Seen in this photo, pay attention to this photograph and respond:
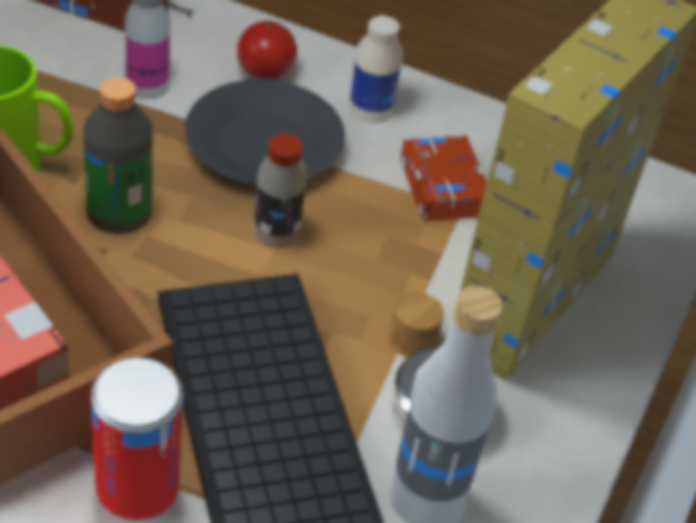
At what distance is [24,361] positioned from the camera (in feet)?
3.342

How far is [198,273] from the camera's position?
3.913 ft

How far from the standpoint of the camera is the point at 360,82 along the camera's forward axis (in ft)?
4.380

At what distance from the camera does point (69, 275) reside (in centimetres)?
115.2

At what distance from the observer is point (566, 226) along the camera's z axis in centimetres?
104.7
